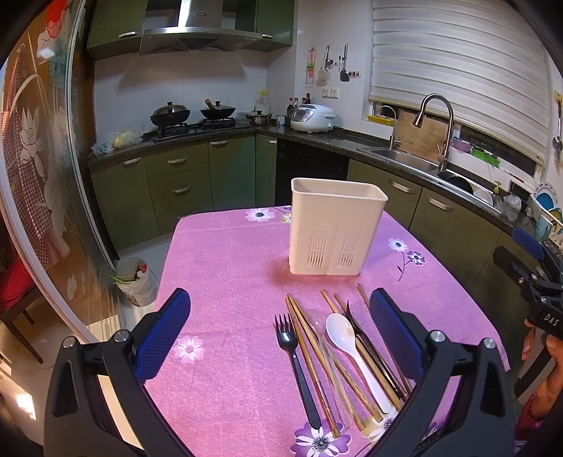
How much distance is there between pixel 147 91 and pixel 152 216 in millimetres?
1104

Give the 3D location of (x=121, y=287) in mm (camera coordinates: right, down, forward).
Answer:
(-881, 316, 942)

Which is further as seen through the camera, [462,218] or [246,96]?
[246,96]

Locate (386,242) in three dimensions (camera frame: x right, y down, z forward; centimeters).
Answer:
(25.6, 2.6, 47.2)

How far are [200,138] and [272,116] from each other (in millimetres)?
997

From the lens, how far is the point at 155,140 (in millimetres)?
1241

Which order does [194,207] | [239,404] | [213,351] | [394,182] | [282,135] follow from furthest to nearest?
[194,207] → [282,135] → [394,182] → [213,351] → [239,404]

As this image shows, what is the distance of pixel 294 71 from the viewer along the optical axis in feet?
5.276

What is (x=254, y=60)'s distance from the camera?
1.732 m

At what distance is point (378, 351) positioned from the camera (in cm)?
24.7

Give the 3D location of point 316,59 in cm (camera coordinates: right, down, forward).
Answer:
(33.0, -152.8, 145.6)

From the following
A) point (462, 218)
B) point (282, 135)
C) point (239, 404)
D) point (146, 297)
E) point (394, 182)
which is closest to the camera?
point (239, 404)

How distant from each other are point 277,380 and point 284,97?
2.183 metres

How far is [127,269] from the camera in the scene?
1.039 metres

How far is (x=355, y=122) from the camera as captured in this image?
57.51 inches

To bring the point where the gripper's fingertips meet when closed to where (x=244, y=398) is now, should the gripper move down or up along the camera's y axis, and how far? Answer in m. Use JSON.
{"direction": "down", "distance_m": 0.160}

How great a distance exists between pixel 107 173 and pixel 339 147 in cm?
140.5

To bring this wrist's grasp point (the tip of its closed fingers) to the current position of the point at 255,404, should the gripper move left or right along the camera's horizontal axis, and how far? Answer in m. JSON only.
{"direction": "left", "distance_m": 0.027}

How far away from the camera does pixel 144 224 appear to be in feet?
4.491

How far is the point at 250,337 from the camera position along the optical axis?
269 millimetres

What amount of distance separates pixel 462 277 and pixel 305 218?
2.833 ft

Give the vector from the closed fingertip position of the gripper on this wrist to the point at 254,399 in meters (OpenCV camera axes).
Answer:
(-0.029, 0.161, 0.064)

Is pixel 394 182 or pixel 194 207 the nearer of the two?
pixel 394 182

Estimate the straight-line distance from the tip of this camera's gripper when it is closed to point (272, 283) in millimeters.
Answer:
235

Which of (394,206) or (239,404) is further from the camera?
(394,206)

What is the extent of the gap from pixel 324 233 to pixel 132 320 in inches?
48.75

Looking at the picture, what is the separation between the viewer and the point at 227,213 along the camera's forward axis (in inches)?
21.74
